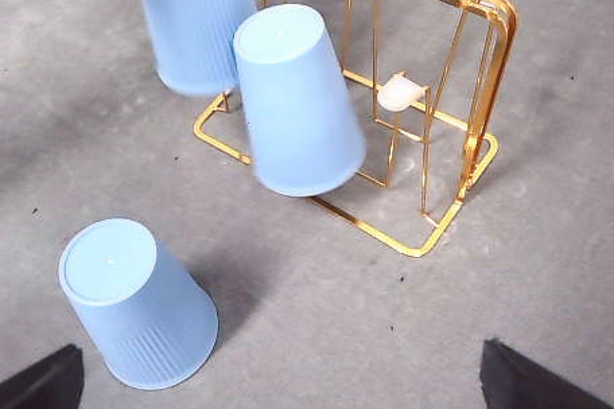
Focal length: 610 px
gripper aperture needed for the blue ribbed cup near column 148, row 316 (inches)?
Around 2.6 in

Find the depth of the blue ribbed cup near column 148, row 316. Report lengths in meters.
Around 0.348 m

